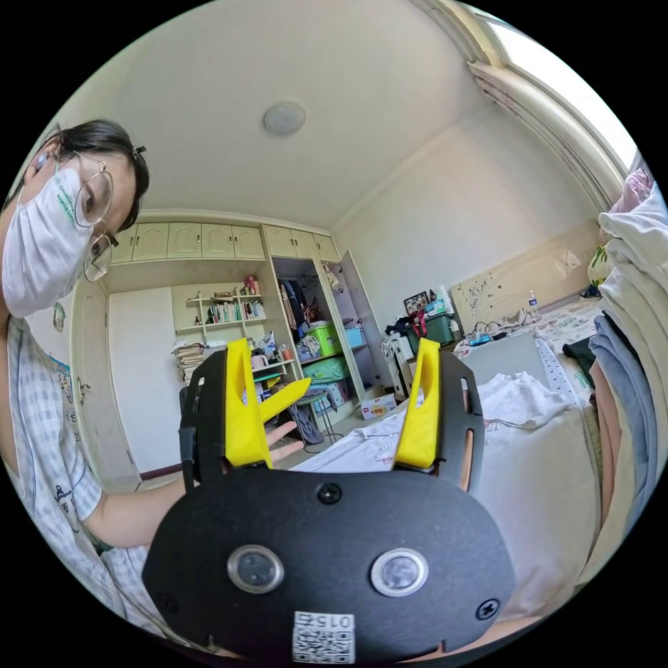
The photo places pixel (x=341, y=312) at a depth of 15.0 feet.
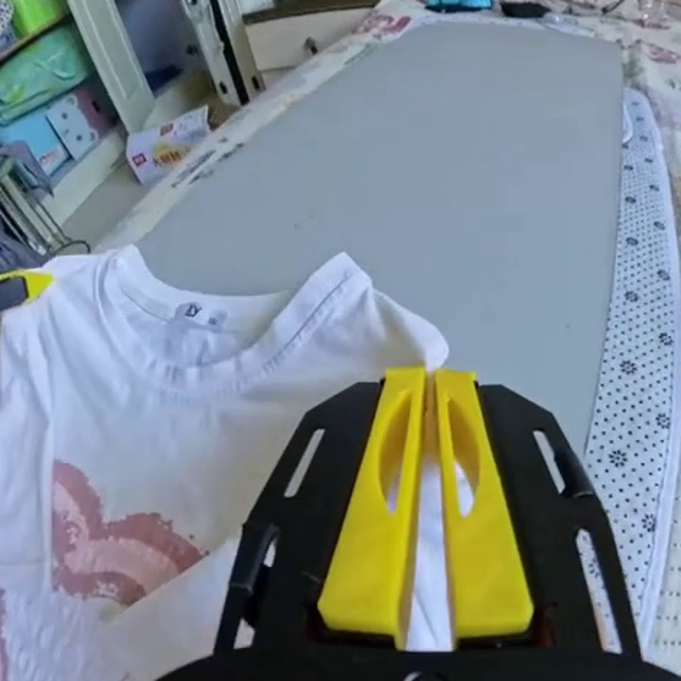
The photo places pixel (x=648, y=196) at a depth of 1.5 feet.
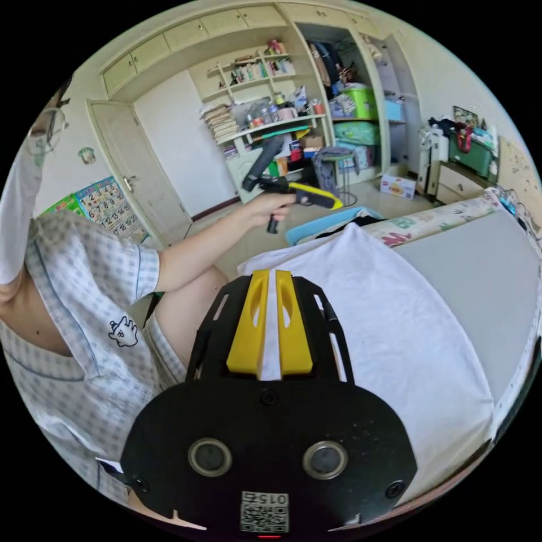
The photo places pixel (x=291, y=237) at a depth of 4.9 feet.
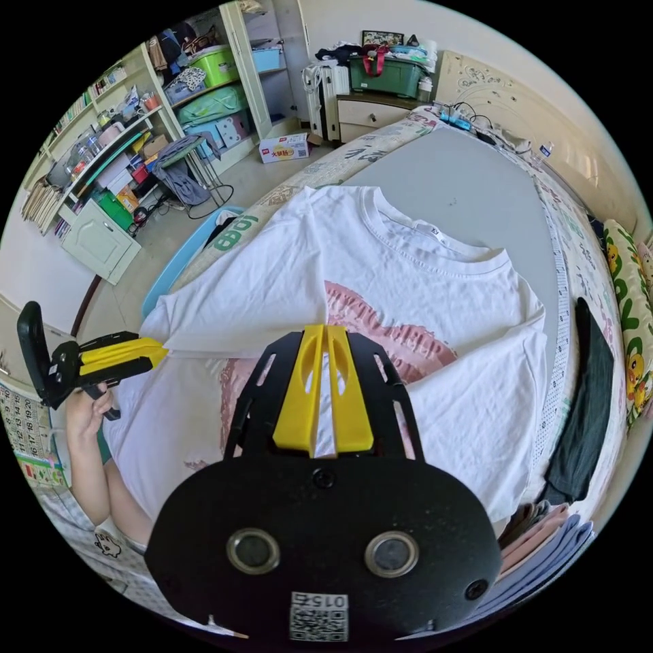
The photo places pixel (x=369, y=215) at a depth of 1.2 feet.
